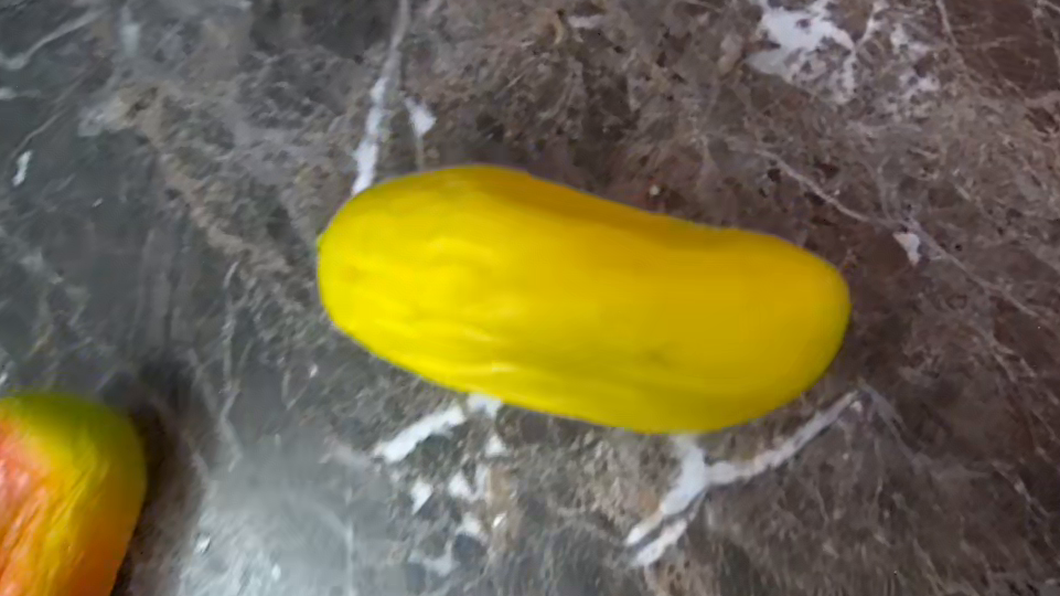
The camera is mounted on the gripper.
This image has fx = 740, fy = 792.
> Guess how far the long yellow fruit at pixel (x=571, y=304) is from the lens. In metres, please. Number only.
0.152
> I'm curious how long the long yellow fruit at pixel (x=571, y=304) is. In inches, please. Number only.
4.5
